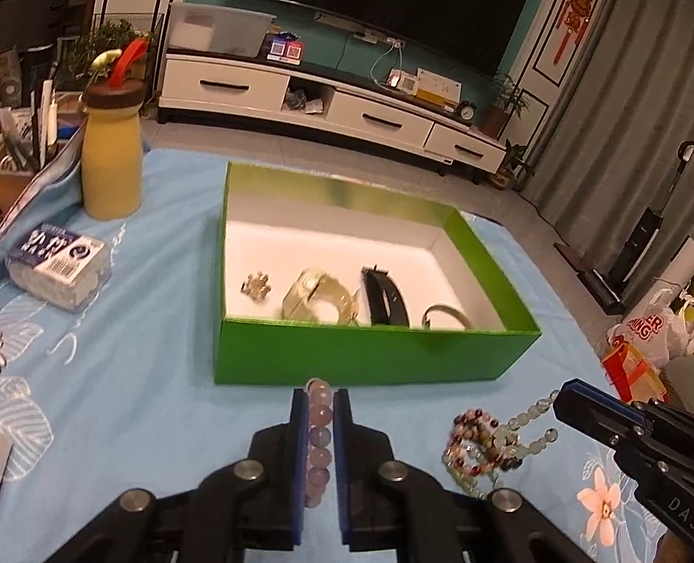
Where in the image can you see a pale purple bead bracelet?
(318, 441)

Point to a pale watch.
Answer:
(318,291)

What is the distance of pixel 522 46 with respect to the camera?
74.69 inches

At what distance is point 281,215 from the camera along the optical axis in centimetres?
38.8

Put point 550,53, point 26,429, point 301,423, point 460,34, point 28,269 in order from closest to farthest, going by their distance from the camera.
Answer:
point 301,423
point 26,429
point 28,269
point 460,34
point 550,53

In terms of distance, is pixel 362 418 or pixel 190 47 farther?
pixel 190 47

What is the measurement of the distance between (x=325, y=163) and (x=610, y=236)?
184.9 cm

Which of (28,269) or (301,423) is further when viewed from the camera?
(28,269)

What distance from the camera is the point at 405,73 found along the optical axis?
1926 millimetres

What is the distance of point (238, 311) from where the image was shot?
29.3cm

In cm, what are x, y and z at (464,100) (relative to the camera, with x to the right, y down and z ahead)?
(78.2, -118.9, 211.2)

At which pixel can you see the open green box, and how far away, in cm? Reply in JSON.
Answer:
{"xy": [367, 355], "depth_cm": 24.9}

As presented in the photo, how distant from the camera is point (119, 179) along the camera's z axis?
1.004 feet

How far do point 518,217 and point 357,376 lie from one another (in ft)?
7.546

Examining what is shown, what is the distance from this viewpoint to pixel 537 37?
184.8cm

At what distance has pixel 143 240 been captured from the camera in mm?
314

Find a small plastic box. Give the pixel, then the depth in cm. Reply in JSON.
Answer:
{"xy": [56, 267], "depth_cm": 21.7}

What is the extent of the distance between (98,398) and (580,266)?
2.417 metres

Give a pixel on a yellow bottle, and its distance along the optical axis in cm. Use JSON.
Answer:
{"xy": [110, 166], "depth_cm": 29.0}

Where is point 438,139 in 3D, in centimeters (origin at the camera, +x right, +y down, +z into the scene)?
(54.0, -82.8, 197.9)

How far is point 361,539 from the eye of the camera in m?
0.063

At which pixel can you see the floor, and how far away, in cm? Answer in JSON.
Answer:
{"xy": [545, 232], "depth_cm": 223.3}

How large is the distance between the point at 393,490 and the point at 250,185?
33.6 centimetres
